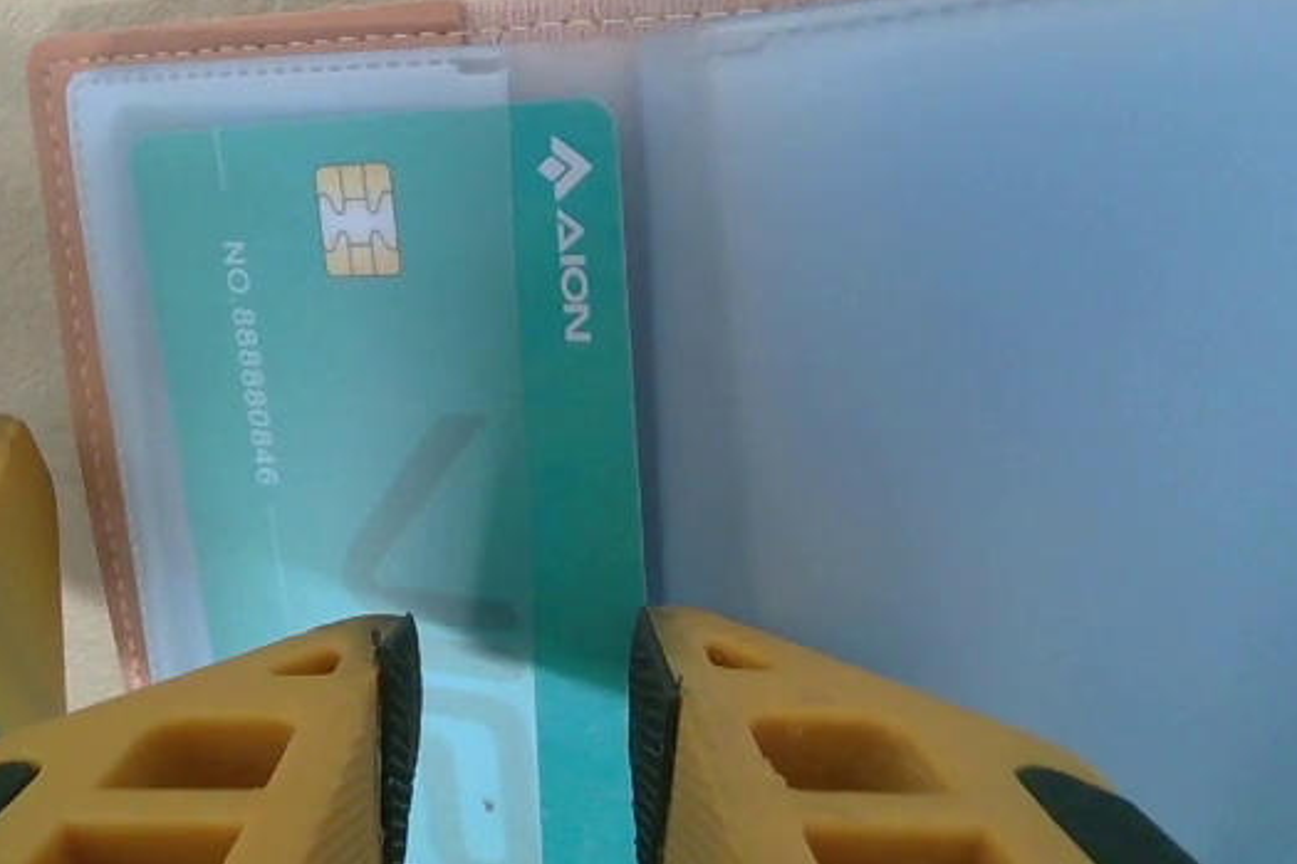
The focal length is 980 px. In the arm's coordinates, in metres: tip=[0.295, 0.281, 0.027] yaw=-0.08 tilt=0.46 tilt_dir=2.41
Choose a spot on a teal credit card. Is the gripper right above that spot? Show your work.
Teal credit card: at (389, 295)
Spot straight below the gripper: (555, 615)
Offset right in the image ≈ -0.018 m
Offset up in the image ≈ 0.033 m
Image right, in the arm's axes = (cos(yaw), sin(yaw)) = (cos(-0.08), sin(-0.08)) = (0.997, -0.080)
Image up, in the arm's axes = (-sin(yaw), cos(yaw)) = (0.080, 0.997)
Move = offset right · image right + offset up · image up = -0.018 · (0.997, -0.080) + 0.033 · (0.080, 0.997) = (-0.015, 0.034) m
Target = tip + move = (0.295, 0.281) + (-0.015, 0.034) = (0.280, 0.315) m
Distance to move = √((-0.015)² + 0.034²) = 0.037 m
Lined up (within 0.02 m)? 0.037 ≥ 0.02, so no
